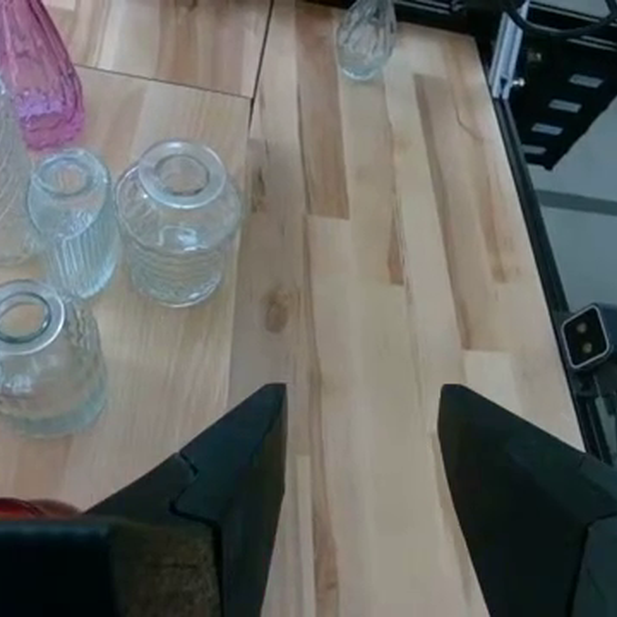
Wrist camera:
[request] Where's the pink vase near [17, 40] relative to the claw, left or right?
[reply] Left
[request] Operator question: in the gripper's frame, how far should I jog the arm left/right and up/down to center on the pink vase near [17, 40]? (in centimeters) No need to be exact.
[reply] Left: 20cm; up: 10cm
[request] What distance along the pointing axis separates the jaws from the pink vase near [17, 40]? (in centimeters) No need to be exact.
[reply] Approx. 29cm
